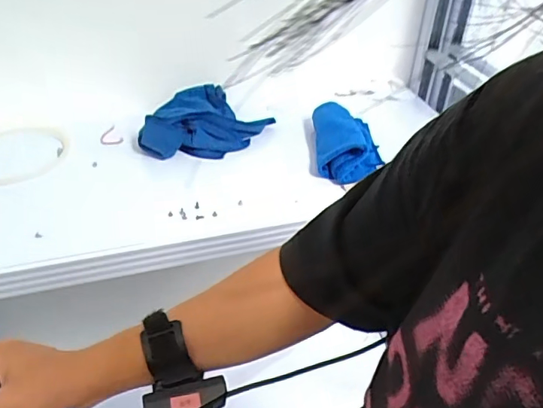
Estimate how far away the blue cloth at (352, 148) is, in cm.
90.4
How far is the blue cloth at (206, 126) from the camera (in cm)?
95.8
